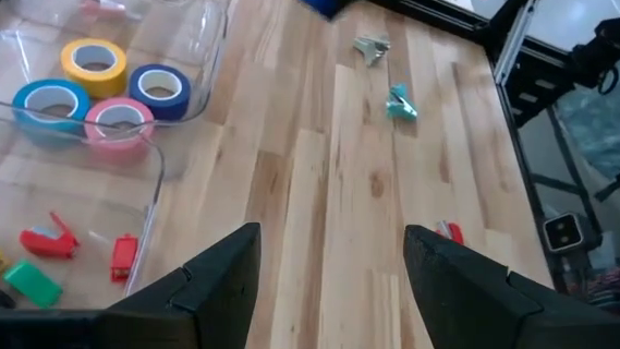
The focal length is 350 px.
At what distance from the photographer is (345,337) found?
1.103ft

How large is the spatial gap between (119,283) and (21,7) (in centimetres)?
35.1

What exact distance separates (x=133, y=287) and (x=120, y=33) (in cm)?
31.6

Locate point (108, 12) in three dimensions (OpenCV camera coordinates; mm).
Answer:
(-254, -204, 442)

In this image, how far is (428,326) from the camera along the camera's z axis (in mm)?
91

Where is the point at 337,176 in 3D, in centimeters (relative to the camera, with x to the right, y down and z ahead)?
(3.3, 0.2, 43.5)

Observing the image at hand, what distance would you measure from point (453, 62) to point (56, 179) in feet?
2.133

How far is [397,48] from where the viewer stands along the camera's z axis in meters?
0.629

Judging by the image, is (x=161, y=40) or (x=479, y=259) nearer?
(x=479, y=259)

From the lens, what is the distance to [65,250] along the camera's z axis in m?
0.277

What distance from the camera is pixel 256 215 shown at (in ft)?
1.219

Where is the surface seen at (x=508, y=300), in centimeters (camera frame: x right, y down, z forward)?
(3.6, 2.3, 6.3)

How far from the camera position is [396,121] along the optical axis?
52.4cm

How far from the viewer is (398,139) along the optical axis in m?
0.505

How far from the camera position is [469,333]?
7.4 cm

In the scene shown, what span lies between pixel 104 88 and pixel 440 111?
473 millimetres

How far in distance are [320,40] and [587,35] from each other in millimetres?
707

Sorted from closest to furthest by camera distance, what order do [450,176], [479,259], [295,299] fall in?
1. [479,259]
2. [295,299]
3. [450,176]

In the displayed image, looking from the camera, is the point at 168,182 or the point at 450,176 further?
the point at 450,176

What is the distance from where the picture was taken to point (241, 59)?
0.483 meters

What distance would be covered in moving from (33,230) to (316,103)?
34.5cm

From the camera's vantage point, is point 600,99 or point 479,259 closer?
point 479,259

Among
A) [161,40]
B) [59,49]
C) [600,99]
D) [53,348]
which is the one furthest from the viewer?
[600,99]
